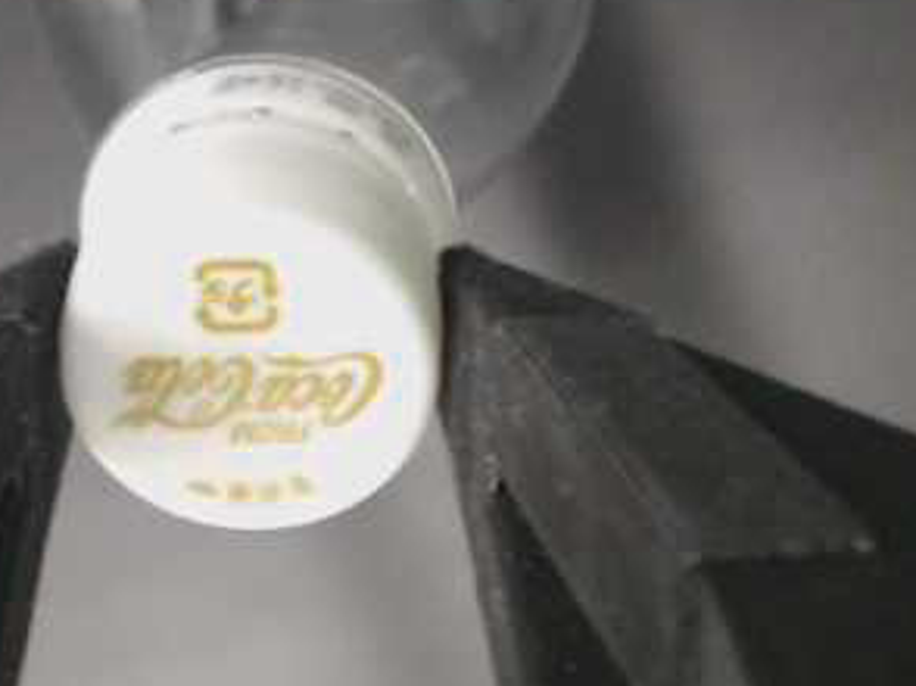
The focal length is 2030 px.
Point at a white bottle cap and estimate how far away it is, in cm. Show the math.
Position in the image: (247, 341)
Endpoints: (229, 524), (285, 59)
Size in pixels = sqrt((285 - 229)^2 + (524 - 59)^2) = 468 px
Physical size ≈ 3.7 cm
Depth = focal length * physical size / size in pixels = 2030 * 3.7 / 468 = 16.0 cm
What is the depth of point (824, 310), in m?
0.353
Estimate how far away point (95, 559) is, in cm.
39.5
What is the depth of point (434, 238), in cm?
15.5
